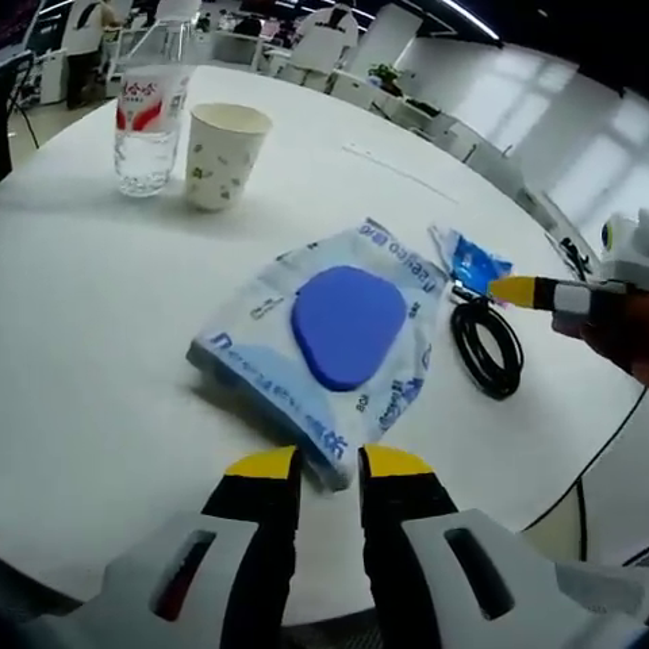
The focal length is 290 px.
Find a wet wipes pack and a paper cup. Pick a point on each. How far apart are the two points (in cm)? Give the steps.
Wet wipes pack: at (249, 350), depth ≈ 15.1 cm
Paper cup: at (229, 131), depth ≈ 15.2 cm
Difference across the image ≈ 14.5 cm
Depth difference = 15.2 − 15.1 = 0.1 cm
Total distance = √(difference across the image² + depth difference²) = √(14.5² + 0.1²) = 14.5 cm
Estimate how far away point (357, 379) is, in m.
0.174
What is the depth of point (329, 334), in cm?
18.3
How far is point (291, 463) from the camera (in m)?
0.094
